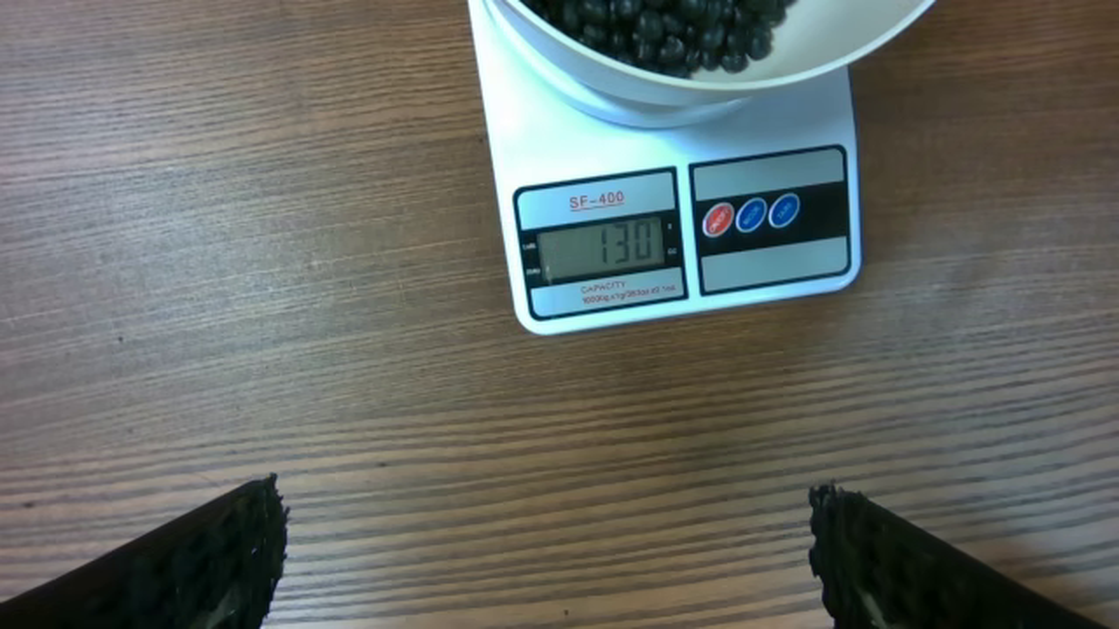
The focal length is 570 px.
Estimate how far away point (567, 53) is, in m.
0.154
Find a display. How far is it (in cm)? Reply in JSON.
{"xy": [607, 247], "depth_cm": 23.7}
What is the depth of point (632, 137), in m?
0.231
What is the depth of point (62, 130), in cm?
24.0
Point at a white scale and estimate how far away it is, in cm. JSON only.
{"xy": [686, 219], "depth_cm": 23.8}
